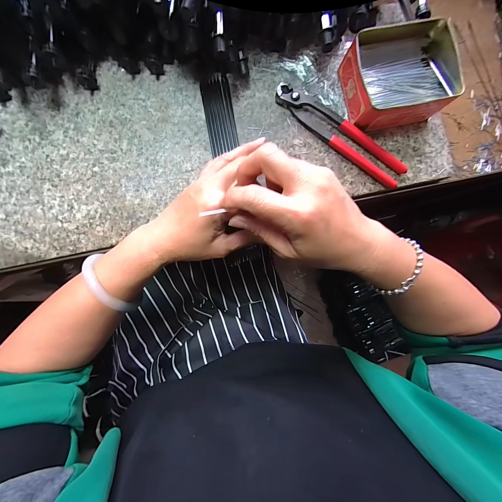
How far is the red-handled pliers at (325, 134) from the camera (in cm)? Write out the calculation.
Edges: (278, 84), (401, 174)
Actual span across the line of sight ≈ 20.0 cm
Span in the image = sqrt((401 - 278)^2 + (174 - 84)^2) = 152 px
Focal length ≈ 230 px
Distance from the camera = focal length * actual span / span in the image = 230 * 20.0 / 152 = 30.3 cm
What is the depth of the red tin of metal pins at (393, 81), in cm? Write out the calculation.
Edges: (340, 85), (460, 62)
Actual span across the line of sight ≈ 15.2 cm
Span in the image = sqrt((460 - 340)^2 + (85 - 62)^2) = 122 px
Distance from the camera = focal length * actual span / span in the image = 230 * 15.2 / 122 = 28.7 cm
